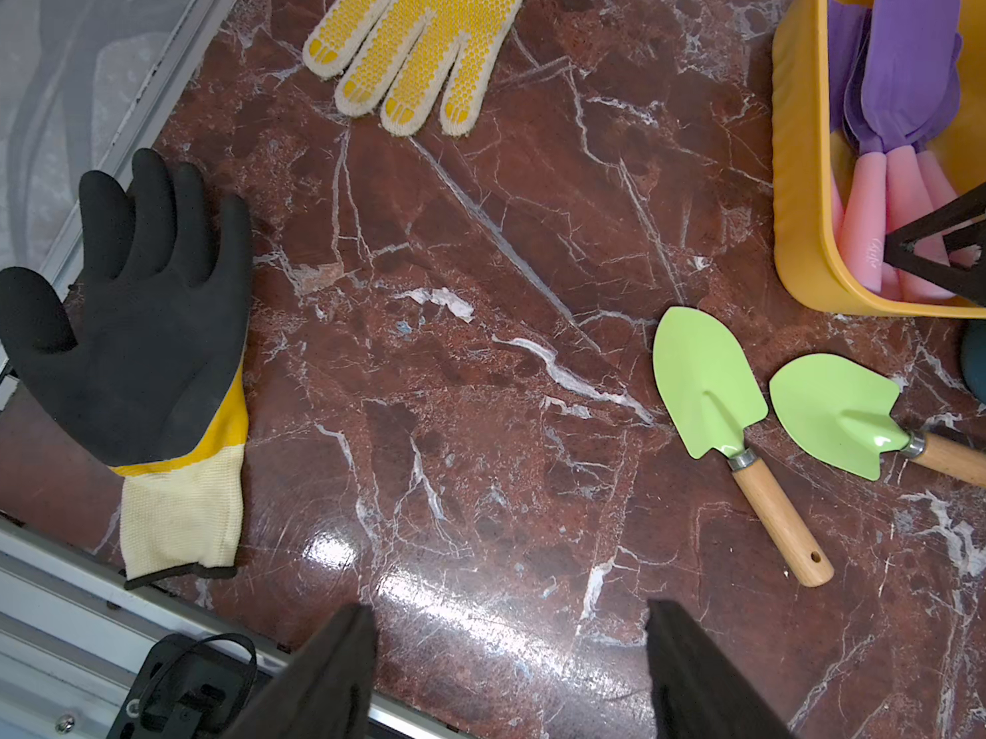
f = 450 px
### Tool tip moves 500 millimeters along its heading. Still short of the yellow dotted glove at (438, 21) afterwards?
No.

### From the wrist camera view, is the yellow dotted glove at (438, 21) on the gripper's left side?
Yes.

